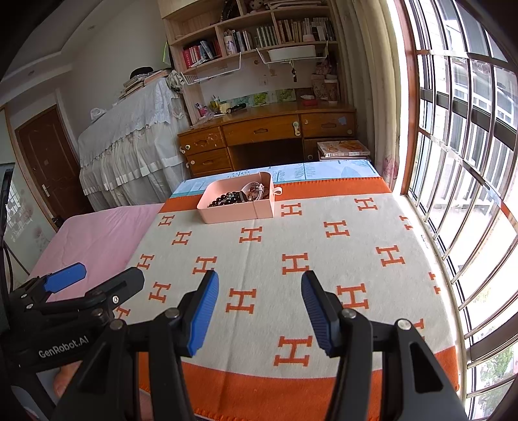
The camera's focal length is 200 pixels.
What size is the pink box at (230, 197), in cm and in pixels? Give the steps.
True size ≈ 19.9 cm
Edges: (199, 201), (279, 193)
Size in pixels = √((279 - 199)² + (201 - 193)²) = 80 px
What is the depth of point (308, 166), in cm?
58.6
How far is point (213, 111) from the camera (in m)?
1.448
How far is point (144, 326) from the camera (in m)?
0.069
